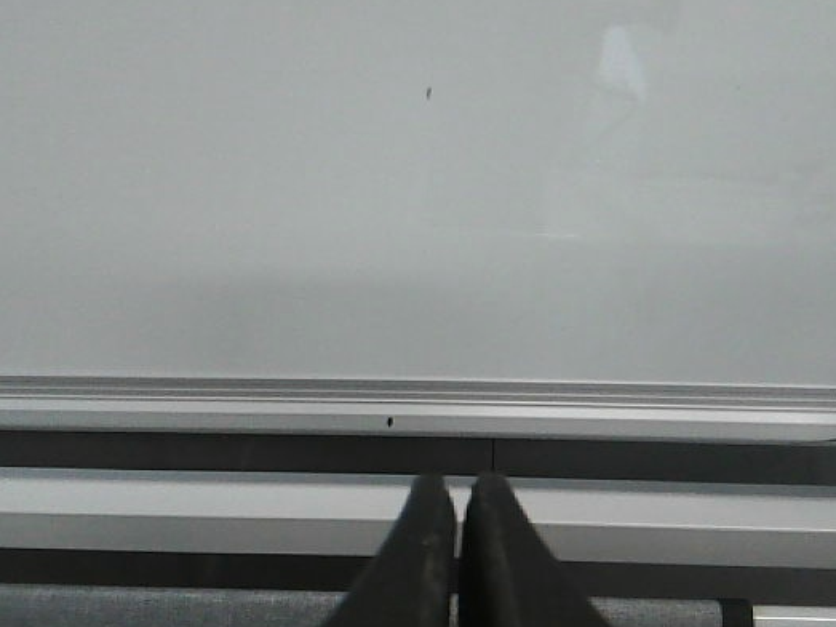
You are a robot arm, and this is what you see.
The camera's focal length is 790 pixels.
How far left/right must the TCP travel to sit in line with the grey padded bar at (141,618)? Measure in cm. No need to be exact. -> left: 10
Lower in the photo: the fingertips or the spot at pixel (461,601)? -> the spot at pixel (461,601)
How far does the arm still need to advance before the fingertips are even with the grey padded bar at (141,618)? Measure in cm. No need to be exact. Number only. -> 11
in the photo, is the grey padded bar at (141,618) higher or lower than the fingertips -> lower
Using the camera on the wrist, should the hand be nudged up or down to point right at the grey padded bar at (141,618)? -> down
